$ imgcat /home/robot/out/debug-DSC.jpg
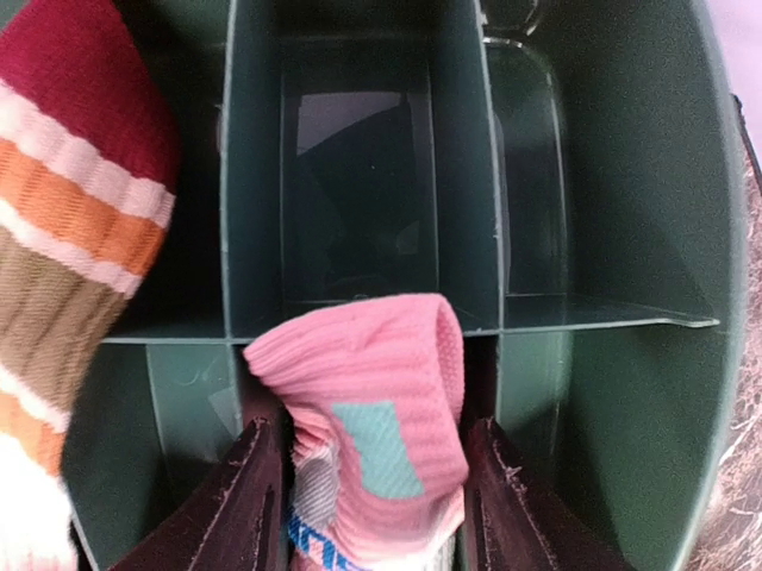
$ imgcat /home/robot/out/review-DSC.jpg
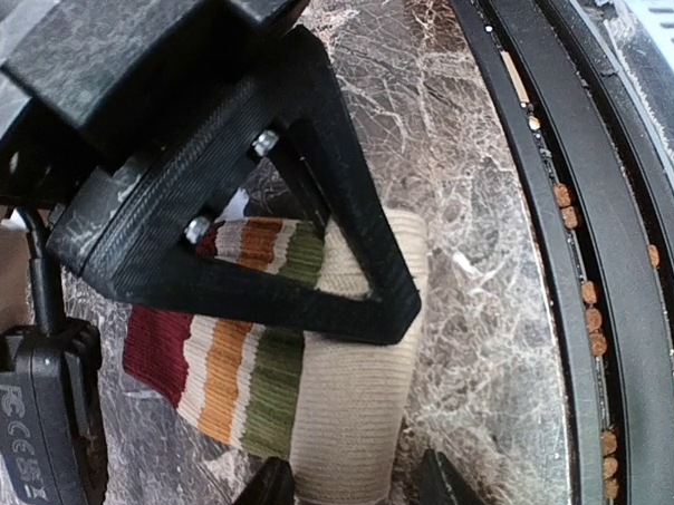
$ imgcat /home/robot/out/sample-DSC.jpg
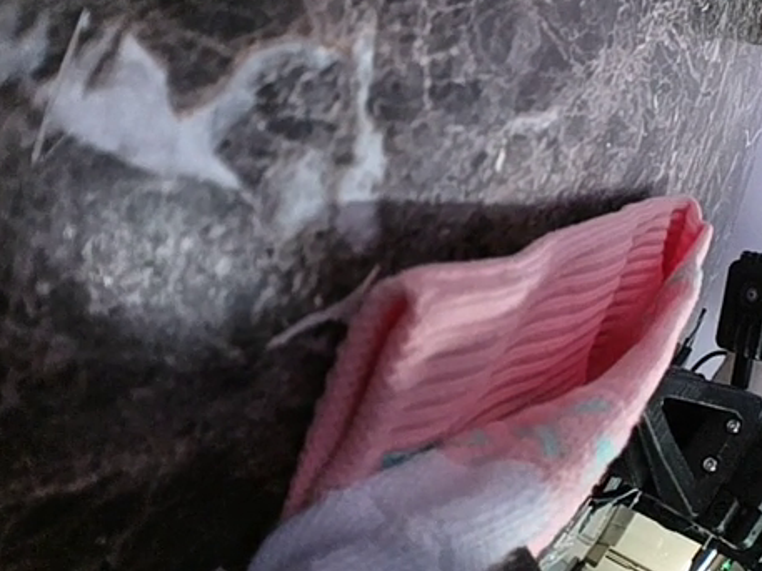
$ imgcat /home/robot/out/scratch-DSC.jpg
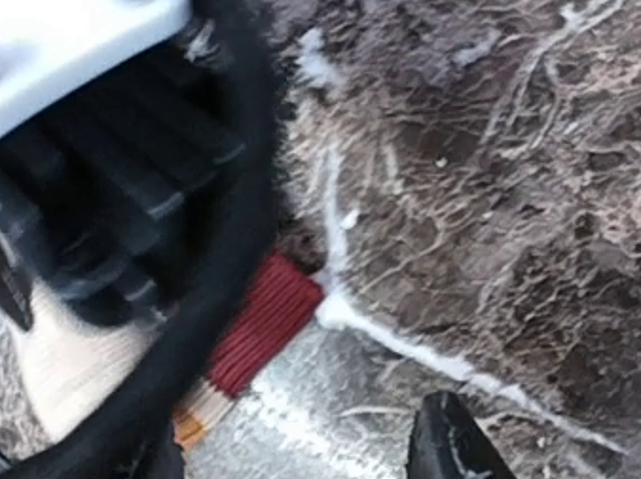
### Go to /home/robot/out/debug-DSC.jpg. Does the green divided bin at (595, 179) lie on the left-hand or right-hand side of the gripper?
right

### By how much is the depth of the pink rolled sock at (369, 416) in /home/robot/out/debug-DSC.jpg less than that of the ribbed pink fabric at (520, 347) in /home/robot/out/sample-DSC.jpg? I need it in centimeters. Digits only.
2.3

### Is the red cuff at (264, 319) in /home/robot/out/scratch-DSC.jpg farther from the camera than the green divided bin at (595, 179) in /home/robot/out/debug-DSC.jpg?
yep

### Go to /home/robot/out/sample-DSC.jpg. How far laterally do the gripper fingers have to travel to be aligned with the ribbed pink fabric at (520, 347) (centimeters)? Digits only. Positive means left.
-1.6

